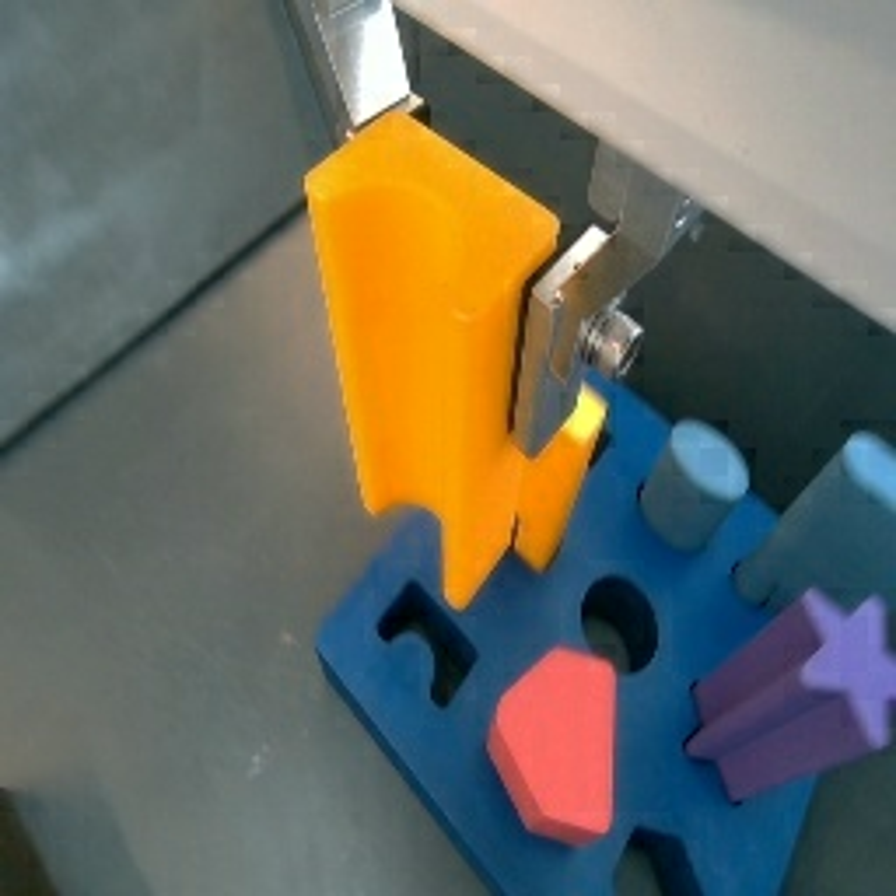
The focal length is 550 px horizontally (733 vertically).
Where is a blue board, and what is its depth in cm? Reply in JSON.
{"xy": [670, 803], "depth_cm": 26.7}
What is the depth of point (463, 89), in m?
0.417
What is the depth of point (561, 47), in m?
0.076
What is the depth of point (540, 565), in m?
0.311
